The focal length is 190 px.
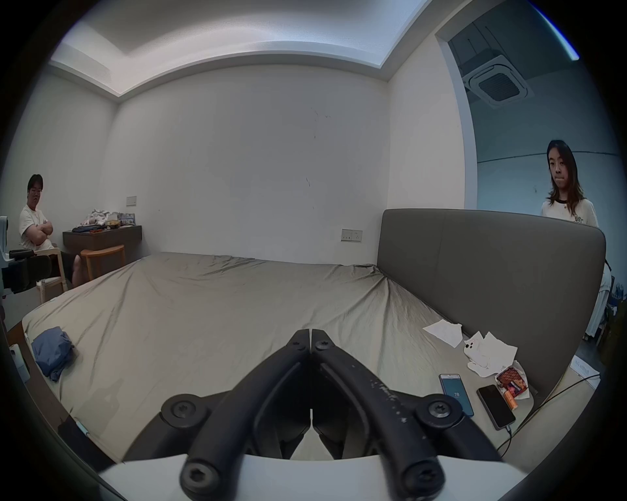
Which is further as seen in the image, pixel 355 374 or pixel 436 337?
pixel 436 337

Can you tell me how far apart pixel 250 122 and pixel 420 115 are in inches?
51.26

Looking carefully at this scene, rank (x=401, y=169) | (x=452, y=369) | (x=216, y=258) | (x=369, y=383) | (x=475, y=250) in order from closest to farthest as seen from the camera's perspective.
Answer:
1. (x=369, y=383)
2. (x=452, y=369)
3. (x=475, y=250)
4. (x=401, y=169)
5. (x=216, y=258)

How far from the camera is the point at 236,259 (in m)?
1.371

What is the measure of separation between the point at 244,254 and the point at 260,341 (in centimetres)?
103.6

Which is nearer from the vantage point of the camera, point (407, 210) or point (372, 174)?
point (407, 210)

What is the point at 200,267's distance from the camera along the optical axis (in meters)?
1.114

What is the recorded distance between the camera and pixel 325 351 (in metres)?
0.079

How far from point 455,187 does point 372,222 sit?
81.1 centimetres

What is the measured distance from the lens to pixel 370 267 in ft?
4.999

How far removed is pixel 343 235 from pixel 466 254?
990 millimetres

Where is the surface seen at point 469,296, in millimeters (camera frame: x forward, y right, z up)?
(555, 623, -180)

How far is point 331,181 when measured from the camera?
1402 millimetres

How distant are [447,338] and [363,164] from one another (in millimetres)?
1361

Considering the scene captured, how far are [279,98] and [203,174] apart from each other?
3.028 feet

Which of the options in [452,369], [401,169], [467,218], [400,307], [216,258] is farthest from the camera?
[216,258]

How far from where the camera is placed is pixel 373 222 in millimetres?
1497

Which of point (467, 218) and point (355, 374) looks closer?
point (355, 374)

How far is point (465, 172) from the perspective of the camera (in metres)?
0.639

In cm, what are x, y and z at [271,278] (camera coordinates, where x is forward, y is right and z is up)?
(108.7, -25.2, -16.2)

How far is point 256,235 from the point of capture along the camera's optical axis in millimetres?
1427

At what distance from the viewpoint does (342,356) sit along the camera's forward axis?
2.92 inches

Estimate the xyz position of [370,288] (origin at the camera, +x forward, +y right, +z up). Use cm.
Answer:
(103.6, 33.3, -21.7)
